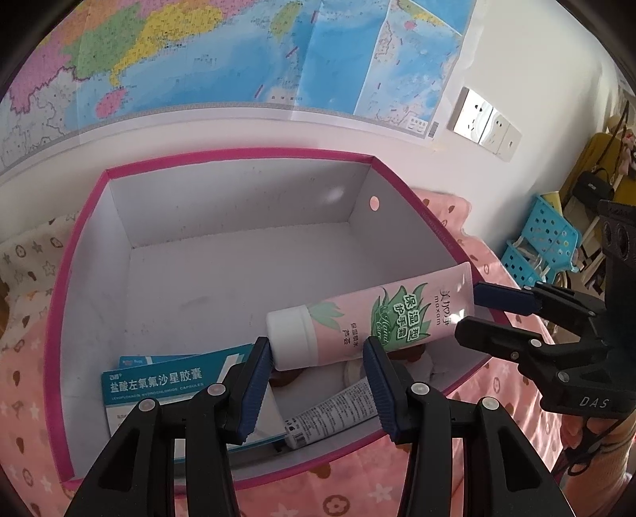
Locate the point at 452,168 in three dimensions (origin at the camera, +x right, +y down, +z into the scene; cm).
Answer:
(24.1, -20.2, 36.3)

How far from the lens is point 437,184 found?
385mm

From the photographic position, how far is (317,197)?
0.280 metres

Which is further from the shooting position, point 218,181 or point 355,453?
point 218,181

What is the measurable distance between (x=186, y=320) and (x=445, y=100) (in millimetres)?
428

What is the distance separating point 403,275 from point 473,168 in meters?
0.328

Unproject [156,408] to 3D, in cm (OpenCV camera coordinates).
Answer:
(-5.4, 4.3, 6.0)

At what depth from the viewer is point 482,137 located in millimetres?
315

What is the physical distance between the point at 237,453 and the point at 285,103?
0.322m

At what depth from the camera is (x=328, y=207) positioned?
0.300 metres

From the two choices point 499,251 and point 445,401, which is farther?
point 499,251

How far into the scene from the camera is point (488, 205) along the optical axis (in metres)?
0.493

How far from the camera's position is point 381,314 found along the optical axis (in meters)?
0.128

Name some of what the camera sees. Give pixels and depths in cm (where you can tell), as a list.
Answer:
- map (238, 52)
- blue basket (545, 242)
- pink hand cream tube (378, 318): 12.8 cm
- white cap (289, 338): 11.3 cm
- pink box (75, 302)

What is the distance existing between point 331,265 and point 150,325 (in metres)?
0.201

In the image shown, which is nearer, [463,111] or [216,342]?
[216,342]

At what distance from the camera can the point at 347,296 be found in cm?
13.4

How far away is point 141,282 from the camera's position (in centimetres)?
20.2
